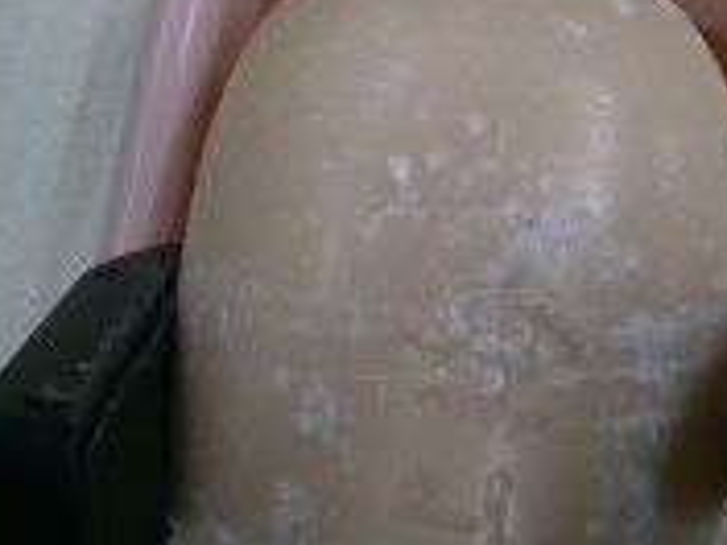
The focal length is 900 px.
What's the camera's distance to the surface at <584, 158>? roughly 2.9 inches
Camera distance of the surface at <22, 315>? roughly 5.3 inches
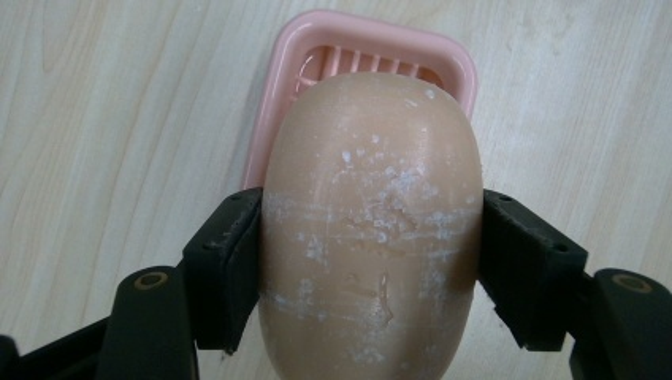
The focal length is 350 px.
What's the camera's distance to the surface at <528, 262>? roughly 2.8 inches
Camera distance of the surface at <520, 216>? roughly 3.1 inches
